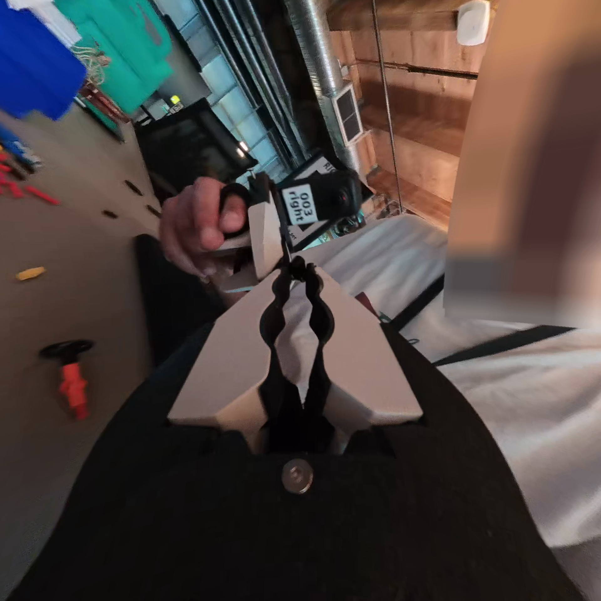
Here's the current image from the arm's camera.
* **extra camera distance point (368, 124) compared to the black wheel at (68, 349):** 3677 mm
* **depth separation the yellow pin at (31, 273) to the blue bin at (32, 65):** 96 mm
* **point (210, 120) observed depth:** 1196 mm
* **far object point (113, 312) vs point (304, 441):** point (113, 312)
